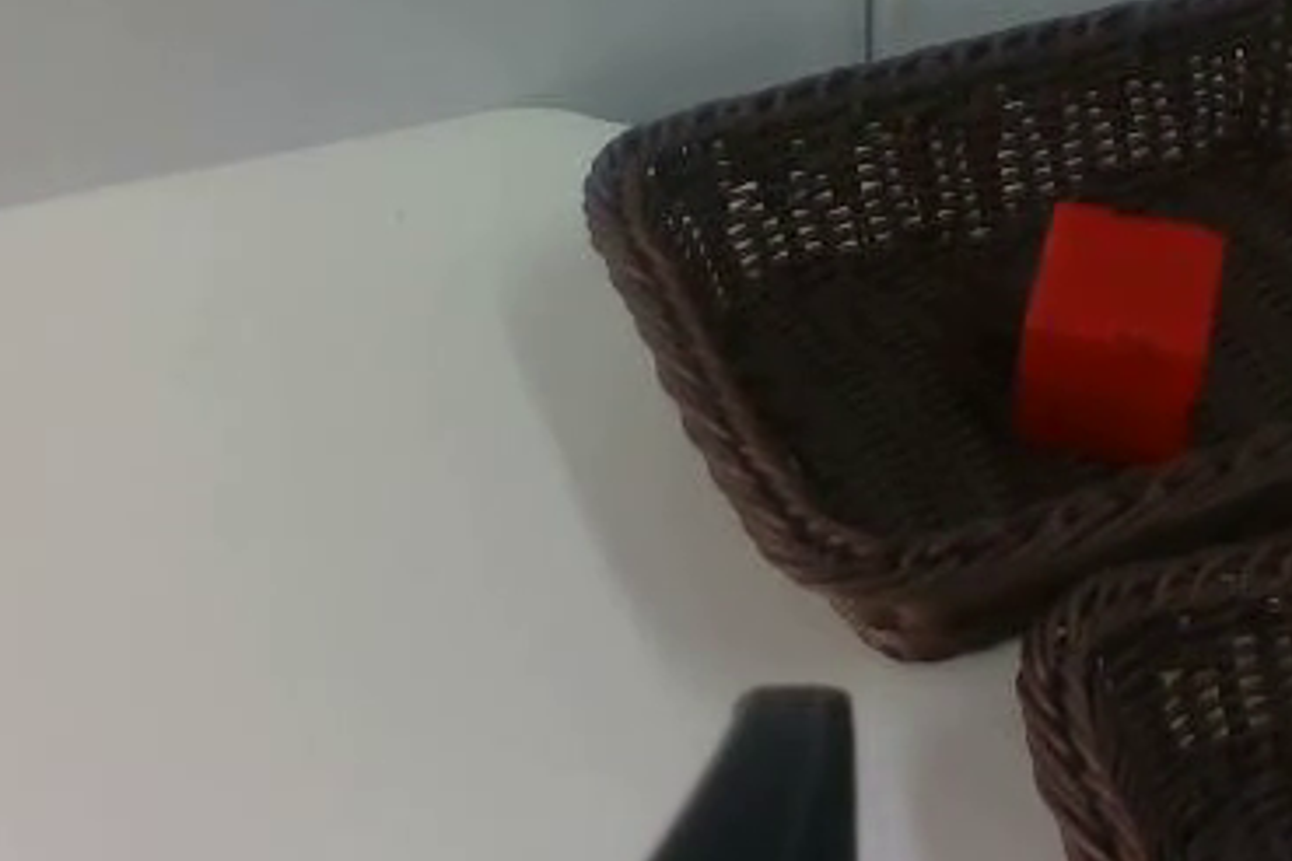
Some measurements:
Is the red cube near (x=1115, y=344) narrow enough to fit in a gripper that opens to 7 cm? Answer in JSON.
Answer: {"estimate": true}
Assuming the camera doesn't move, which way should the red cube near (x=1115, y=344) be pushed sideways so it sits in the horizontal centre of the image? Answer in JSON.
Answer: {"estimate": "left"}
